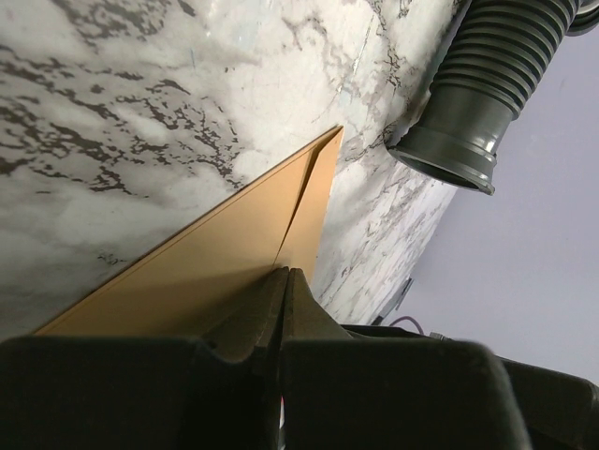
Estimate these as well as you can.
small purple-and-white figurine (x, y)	Not visible
range delta the spot at [537, 391] minus the spot at [50, 361]	9.5 cm
depth reading for the spot at [308, 146]	11.9 cm
